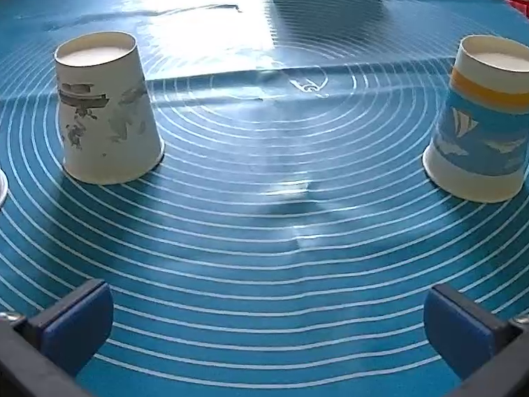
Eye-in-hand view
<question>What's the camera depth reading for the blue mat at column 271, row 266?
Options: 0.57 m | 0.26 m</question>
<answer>0.26 m</answer>
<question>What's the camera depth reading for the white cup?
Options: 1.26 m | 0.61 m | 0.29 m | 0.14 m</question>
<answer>0.29 m</answer>
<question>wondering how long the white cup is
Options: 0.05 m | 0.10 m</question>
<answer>0.10 m</answer>
